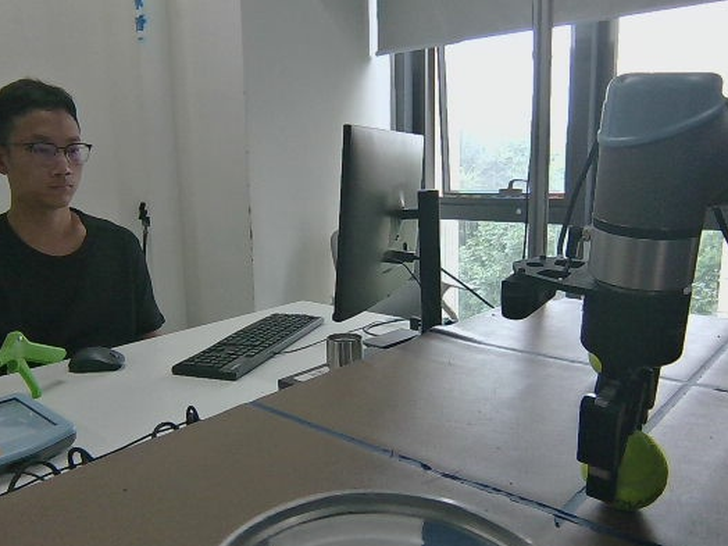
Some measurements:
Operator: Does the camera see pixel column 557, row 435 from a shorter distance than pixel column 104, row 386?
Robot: Yep.
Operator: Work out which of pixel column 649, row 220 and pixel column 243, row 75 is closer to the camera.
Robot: Pixel column 649, row 220.
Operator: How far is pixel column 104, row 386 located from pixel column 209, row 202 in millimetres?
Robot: 1507 millimeters.
